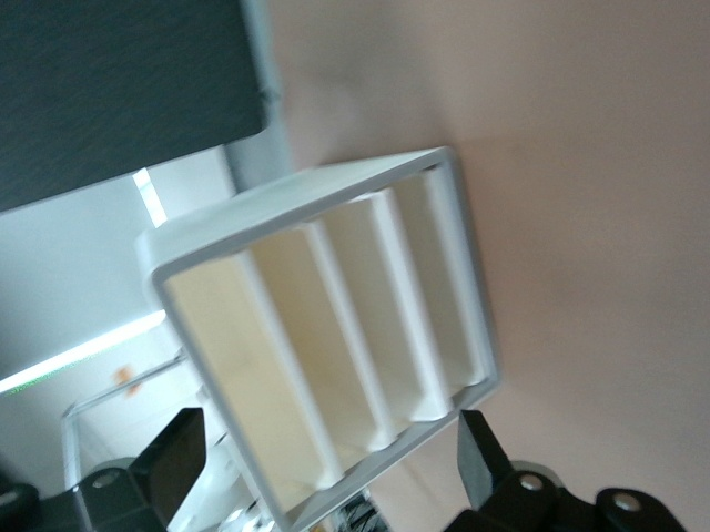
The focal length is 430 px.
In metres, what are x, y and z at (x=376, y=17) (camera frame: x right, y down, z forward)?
(0.018, -0.256, 0.430)

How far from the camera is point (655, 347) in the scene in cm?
31.3

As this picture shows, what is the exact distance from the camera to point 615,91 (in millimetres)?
267

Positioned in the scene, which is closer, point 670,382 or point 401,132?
point 670,382

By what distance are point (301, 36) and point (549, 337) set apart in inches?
19.35

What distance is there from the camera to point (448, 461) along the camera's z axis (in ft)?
2.417

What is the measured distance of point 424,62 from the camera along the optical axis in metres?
0.400

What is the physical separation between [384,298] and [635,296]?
23.8 centimetres

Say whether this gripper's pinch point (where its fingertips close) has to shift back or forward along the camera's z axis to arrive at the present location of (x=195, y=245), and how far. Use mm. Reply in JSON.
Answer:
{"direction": "forward", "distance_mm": 168}

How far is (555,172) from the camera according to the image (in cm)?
32.7

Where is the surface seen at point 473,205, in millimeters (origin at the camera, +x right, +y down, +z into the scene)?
(113, -64, 424)

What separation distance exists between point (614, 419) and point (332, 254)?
0.945 ft

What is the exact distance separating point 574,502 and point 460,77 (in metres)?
0.349

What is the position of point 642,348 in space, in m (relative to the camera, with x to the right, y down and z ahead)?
(0.215, 0.059, 0.322)

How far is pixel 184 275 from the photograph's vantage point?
34.7cm

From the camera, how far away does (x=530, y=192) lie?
35.4 cm

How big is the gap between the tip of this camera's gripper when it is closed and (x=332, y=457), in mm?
276

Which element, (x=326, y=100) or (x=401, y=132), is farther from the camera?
(x=326, y=100)

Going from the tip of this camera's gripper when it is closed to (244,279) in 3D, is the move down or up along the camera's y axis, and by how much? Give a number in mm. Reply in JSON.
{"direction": "up", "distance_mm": 55}

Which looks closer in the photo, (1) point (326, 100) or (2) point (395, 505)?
(1) point (326, 100)

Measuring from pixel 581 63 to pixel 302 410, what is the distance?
35.0 centimetres

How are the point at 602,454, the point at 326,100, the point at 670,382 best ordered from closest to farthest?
the point at 670,382 → the point at 602,454 → the point at 326,100

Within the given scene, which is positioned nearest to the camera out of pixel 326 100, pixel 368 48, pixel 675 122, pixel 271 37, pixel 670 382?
pixel 675 122

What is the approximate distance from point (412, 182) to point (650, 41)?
20.9 cm

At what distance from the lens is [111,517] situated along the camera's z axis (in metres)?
0.088

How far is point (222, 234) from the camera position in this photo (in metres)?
0.343

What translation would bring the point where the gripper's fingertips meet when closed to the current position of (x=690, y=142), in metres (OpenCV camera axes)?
(0.200, -0.136, 0.079)
